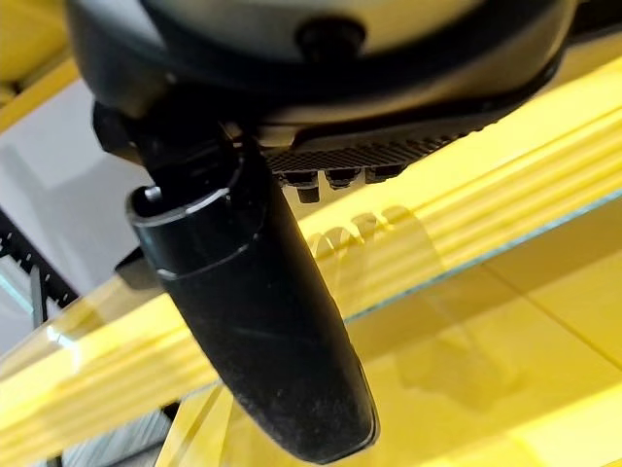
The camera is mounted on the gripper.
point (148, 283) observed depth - 0.27 metres
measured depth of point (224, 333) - 0.07 metres
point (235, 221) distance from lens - 0.06 metres
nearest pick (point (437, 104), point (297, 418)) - Point (437, 104)
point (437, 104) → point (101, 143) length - 0.07 metres
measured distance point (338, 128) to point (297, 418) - 0.07 metres
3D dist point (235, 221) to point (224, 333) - 0.03 metres
